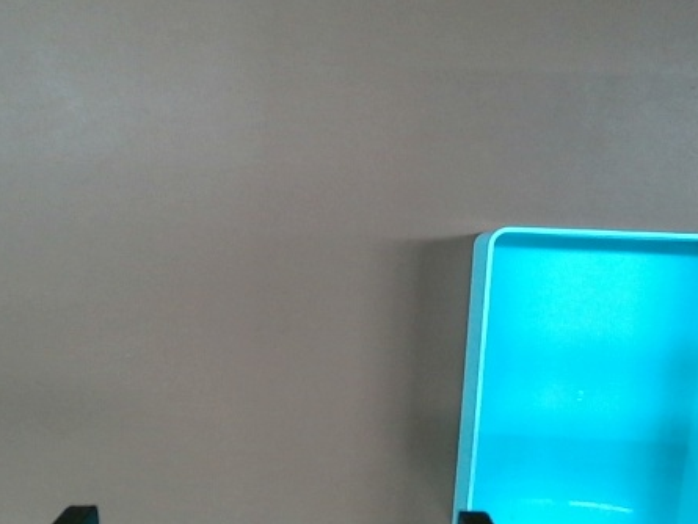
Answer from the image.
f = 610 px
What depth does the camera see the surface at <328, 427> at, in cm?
Approximately 58.0 centimetres.
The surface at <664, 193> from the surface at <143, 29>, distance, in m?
Approximately 0.483 metres.
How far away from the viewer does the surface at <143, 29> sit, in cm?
Approximately 53.6 centimetres.
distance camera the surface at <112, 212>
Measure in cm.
Approximately 55.5 centimetres.
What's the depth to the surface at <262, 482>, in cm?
Approximately 58.7 centimetres.
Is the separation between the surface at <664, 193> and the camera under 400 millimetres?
Nope.
